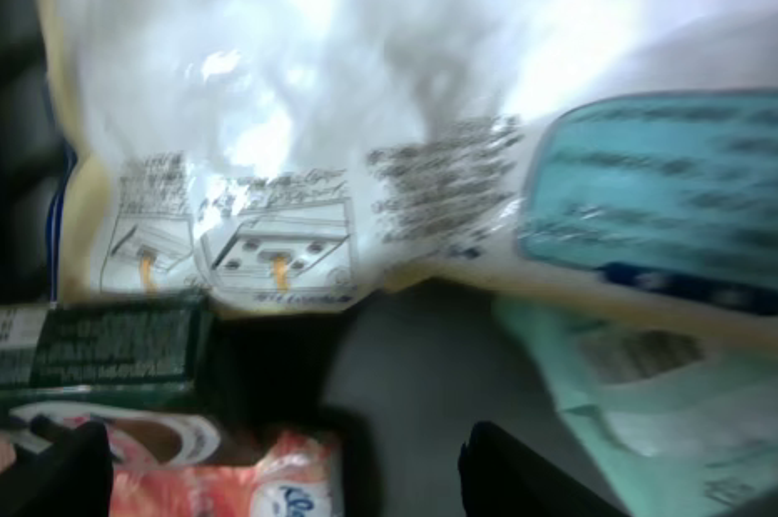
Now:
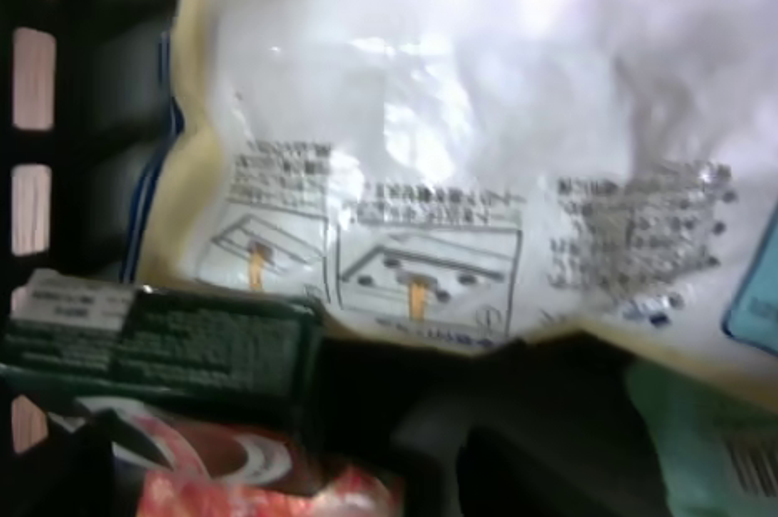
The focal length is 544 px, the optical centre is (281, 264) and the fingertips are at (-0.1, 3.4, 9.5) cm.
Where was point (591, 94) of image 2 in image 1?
[374, 77]
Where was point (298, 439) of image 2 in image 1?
[207, 412]
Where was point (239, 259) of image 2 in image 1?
[131, 266]
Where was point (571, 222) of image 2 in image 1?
[383, 186]
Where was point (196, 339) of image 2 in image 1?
[103, 340]
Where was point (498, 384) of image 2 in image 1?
[397, 334]
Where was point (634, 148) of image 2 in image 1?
[424, 115]
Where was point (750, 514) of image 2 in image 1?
[613, 402]
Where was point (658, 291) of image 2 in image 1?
[467, 229]
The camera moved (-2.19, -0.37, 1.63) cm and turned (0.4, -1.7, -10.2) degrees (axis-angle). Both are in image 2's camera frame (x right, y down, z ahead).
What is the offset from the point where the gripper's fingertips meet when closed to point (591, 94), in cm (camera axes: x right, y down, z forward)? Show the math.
Same point in image 1: (374, 77)
Lens distortion: small
With the camera's turn undone = (374, 77) rotated by (-0.4, 1.7, 10.2) degrees = (422, 101)
Disparity in x = 422 - 591 = -169 px
Pixels from centre = 422 - 281 = 141 px
Depth = (focal length · move right - pixels from centre · move ahead) / disparity = (544 · (-2.19) - 141 · 1.63) / (-169) = (-1191.36 - 229.83) / (-169) = -1421.19 / (-169) = 8.4 cm
Right of the camera = (x - centre x) · depth / focal length = (591 - 281) · 8.4 / 544 = 4.8 cm
Down from the camera = (y - centre y) · depth / focal length = (94 - 264) · 8.4 / 544 = -2.6 cm
Offset = (right, down, depth) - fingertips = (4.8, -2.6, 8.4) - (-0.1, 3.4, 9.5) = (4.9, -6.0, -1.1) cm
Between the fingers? no
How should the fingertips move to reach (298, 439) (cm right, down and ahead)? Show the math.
Same point in image 1: (207, 412)
Lens distortion: small
With the camera's turn undone = (207, 412) rotated by (-0.4, 1.7, 10.2) degrees = (198, 401)
Disparity in x = 198 - 298 = -100 px
Pixels from centre = 198 - 281 = -83 px
Depth = (focal length · move right - pixels from centre · move ahead) / disparity = (544 · (-2.19) - (-83) · 1.63) / (-100) = (-1191.36 - (-135.29)) / (-100) = -1056.07 / (-100) = 10.6 cm
Right of the camera = (x - centre x) · depth / focal length = (298 - 281) · 10.6 / 544 = 0.3 cm
Down from the camera = (y - centre y) · depth / focal length = (439 - 264) · 10.6 / 544 = 3.4 cm
Offset = (right, down, depth) - fingertips = (0.3, 3.4, 10.6) - (-0.1, 3.4, 9.5) = (0.4, 0.0, 1.1) cm
Between the fingers? maybe
